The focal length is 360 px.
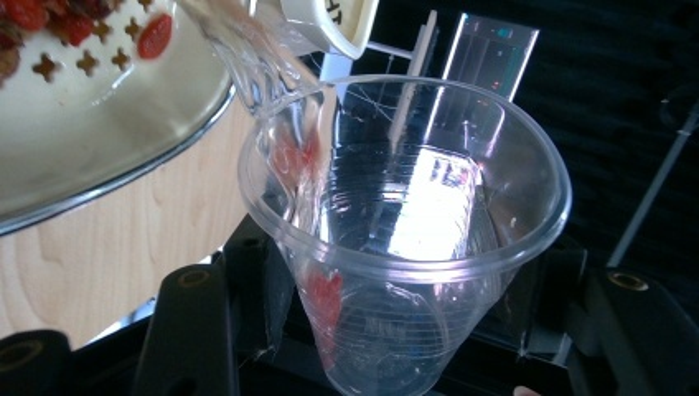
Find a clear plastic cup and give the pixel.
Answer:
[396, 240]

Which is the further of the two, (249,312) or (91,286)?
(91,286)

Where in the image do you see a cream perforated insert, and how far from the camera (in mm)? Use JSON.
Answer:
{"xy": [89, 108], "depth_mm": 112}

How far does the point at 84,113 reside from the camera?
0.361 ft

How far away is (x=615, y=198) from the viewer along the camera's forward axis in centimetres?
190.3

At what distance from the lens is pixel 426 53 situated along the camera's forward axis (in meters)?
1.50

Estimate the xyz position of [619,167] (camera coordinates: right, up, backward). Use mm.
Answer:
(1408, 157, -1853)

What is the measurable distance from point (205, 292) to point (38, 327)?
0.27m

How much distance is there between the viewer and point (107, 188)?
0.10m

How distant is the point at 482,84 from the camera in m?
1.73

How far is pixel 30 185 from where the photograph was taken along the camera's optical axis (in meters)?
0.09

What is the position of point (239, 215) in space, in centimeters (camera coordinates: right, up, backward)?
(-15.8, -2.6, -52.0)

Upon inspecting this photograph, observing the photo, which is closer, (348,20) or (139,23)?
(139,23)

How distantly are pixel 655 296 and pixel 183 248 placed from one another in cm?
41.2

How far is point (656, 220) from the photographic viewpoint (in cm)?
190.8

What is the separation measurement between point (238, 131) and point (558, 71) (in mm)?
1864

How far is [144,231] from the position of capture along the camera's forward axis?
0.32 meters

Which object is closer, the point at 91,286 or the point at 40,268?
the point at 40,268

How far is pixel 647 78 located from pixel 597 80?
0.22 metres
